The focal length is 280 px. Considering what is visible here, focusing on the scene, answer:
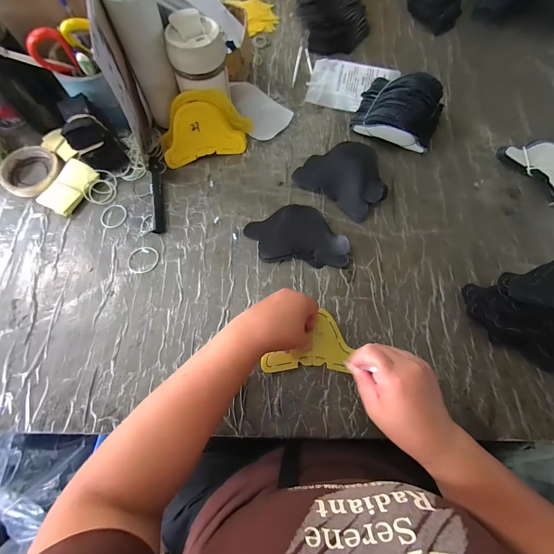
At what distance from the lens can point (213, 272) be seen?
444 mm

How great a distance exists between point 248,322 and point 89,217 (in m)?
0.349

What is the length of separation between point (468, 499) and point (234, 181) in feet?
1.667

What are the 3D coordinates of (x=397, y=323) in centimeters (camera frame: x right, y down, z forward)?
(17.9, 6.9, 42.0)

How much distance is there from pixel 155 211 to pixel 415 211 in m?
0.435

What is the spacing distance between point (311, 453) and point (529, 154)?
0.618 meters

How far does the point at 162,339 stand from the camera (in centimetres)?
40.9

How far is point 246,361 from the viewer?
1.001 feet

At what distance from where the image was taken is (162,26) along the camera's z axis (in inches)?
15.47

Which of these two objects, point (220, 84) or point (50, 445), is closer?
point (220, 84)

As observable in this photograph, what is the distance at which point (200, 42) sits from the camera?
0.378 m

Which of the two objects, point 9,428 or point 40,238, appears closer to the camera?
point 9,428

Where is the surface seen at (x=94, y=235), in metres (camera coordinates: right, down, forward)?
(-0.295, -0.067, 0.460)

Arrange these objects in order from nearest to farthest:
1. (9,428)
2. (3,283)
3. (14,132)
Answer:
(9,428) → (3,283) → (14,132)

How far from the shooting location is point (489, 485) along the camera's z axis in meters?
0.270

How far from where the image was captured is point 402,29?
610 millimetres

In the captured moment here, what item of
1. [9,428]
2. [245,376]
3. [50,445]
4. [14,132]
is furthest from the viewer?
[50,445]

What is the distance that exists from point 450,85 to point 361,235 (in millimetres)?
382

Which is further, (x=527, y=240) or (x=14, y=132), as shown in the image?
(x=14, y=132)

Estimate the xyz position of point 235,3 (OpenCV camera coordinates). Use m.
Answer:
(-0.090, -0.601, 0.623)

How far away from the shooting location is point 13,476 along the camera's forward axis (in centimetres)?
58.8

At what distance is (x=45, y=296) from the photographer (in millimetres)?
424

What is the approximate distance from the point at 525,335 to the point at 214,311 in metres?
0.433
